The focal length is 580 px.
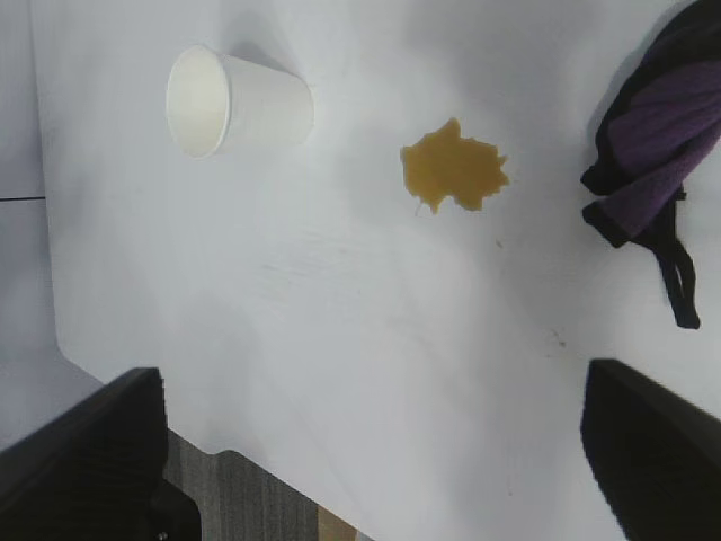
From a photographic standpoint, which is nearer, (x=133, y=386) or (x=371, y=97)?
(x=133, y=386)

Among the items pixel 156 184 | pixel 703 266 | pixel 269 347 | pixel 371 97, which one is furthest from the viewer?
pixel 156 184

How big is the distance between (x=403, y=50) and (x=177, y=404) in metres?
0.395

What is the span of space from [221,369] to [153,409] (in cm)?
40.7

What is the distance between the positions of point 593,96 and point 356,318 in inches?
7.98

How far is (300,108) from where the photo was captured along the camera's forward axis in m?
0.397

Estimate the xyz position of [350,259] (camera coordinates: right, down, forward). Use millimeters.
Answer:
(-9, 2, 395)

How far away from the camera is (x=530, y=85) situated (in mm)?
298

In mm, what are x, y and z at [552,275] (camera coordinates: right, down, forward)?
(98, 9, 301)

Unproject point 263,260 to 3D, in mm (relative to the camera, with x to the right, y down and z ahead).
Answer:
(-80, 3, 458)

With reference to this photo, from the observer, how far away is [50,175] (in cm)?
71.9

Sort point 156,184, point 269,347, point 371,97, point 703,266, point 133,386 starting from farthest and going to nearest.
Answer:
point 156,184 → point 269,347 → point 371,97 → point 703,266 → point 133,386

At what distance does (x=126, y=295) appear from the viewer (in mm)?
613

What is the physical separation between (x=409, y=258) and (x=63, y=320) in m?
0.555

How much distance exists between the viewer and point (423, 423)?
0.365m

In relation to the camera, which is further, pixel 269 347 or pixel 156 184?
pixel 156 184

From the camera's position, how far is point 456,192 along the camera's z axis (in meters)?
0.333

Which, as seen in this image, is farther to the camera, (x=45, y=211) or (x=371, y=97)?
(x=45, y=211)

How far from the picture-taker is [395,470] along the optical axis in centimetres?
38.2

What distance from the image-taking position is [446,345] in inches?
13.72

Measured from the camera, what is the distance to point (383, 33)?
1.179 feet

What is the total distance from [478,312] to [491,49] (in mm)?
145

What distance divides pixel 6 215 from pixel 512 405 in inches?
26.67
